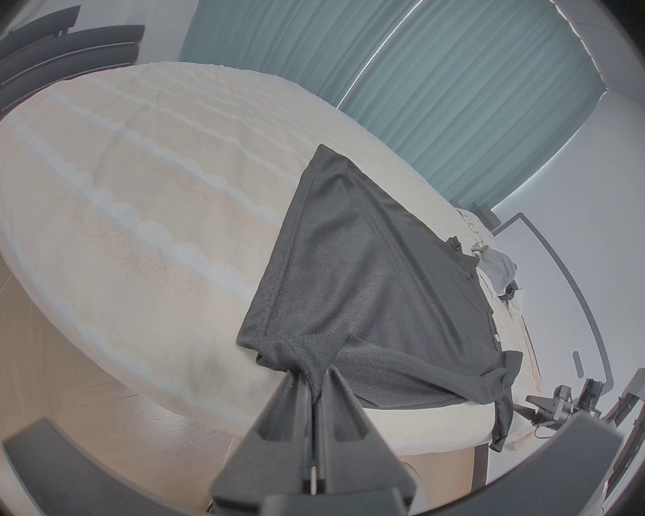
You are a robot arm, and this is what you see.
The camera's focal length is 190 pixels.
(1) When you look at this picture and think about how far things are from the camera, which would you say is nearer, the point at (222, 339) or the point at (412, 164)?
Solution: the point at (222, 339)
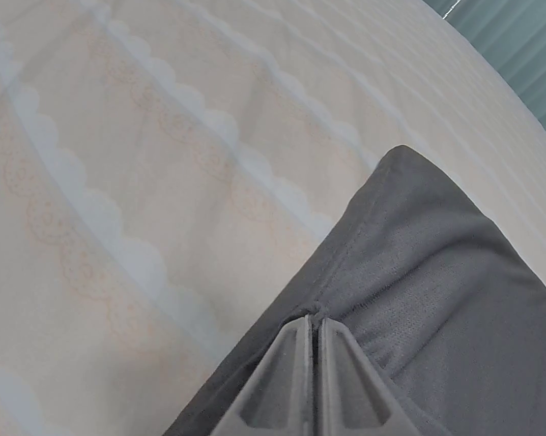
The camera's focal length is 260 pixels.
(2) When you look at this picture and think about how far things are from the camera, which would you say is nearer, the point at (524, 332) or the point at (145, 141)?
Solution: the point at (145, 141)
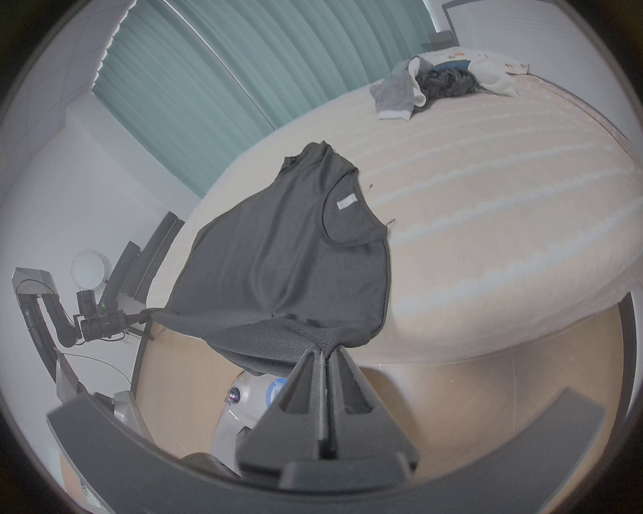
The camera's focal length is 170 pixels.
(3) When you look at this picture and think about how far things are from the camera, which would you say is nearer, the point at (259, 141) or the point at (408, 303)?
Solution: the point at (408, 303)
